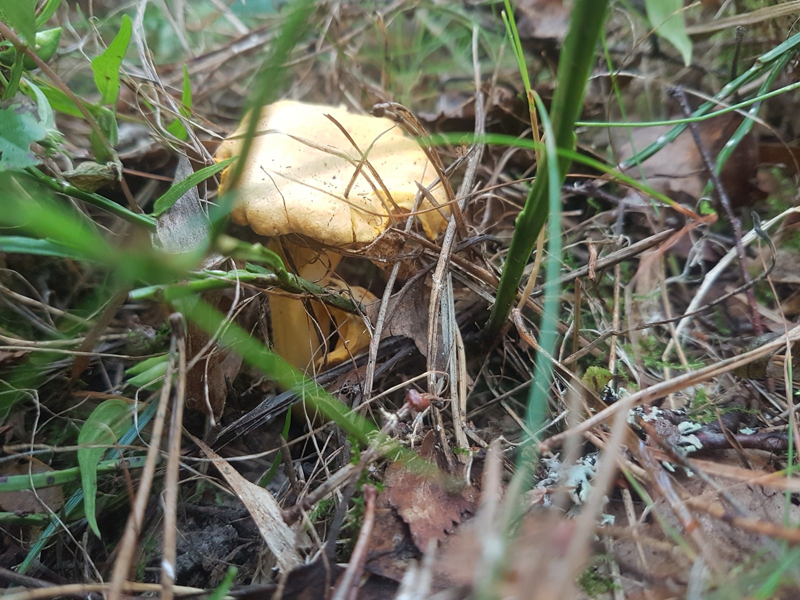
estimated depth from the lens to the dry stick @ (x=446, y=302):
0.126 m
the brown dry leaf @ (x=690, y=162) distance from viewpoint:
0.160 m
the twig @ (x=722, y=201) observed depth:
0.136 m
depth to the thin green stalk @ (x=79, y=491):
0.107 m
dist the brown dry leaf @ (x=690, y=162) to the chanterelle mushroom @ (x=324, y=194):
0.108 m
